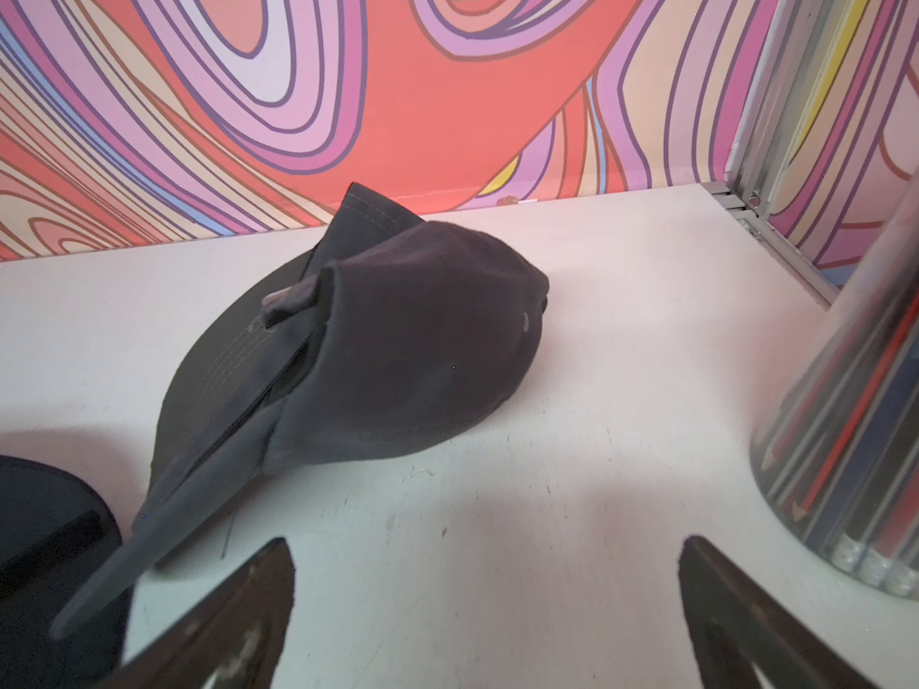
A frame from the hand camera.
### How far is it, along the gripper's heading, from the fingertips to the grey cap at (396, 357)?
0.04 m

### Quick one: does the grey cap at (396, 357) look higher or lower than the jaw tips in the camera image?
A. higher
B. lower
A.

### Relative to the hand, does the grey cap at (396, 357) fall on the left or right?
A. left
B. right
A.

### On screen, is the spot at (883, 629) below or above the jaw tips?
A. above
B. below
B.

